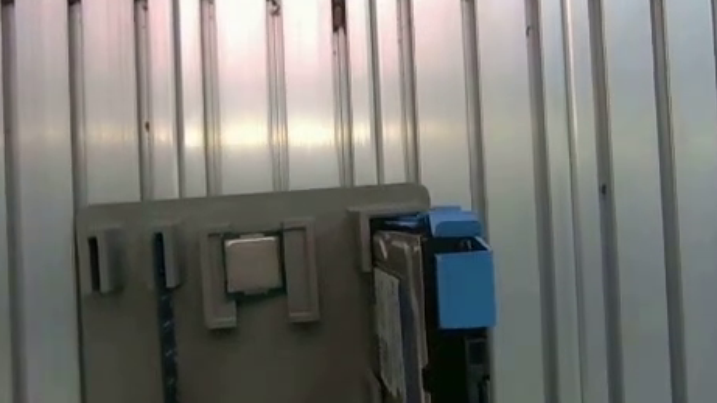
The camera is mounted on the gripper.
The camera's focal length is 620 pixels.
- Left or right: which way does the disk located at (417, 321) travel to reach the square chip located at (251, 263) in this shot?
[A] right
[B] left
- [B]
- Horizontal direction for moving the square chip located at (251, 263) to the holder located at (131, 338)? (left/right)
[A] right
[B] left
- [B]
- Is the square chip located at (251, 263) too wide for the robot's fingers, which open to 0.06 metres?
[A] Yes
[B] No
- [B]
